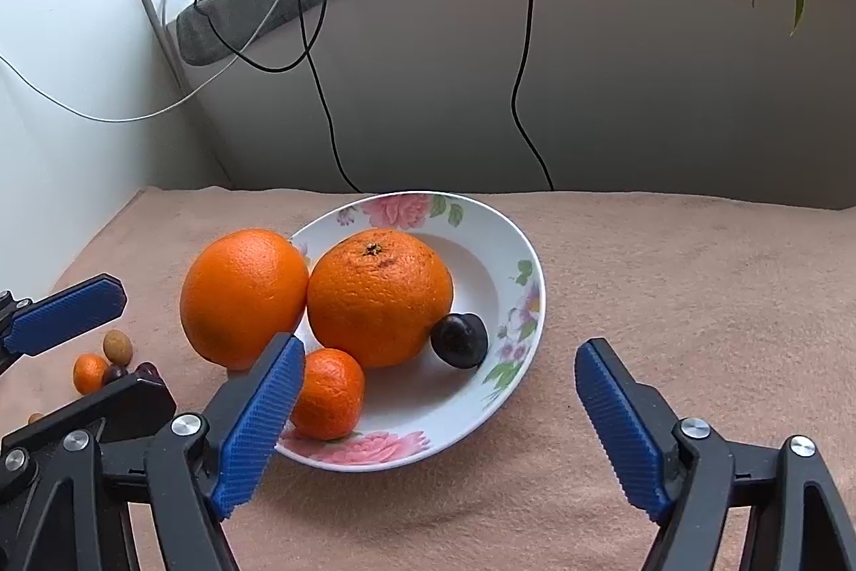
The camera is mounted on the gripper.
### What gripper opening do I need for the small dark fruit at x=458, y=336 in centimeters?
2.6

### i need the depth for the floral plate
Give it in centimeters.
18.5

